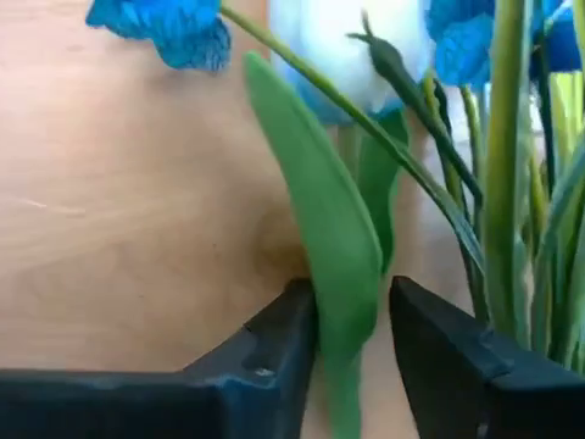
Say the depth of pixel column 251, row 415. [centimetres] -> 4.9 cm
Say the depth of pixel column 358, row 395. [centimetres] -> 11.1 cm
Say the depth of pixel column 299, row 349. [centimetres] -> 7.6 cm
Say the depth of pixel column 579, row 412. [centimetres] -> 3.6 cm
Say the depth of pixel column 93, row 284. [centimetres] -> 8.9 cm
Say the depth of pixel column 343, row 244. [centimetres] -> 9.5 cm
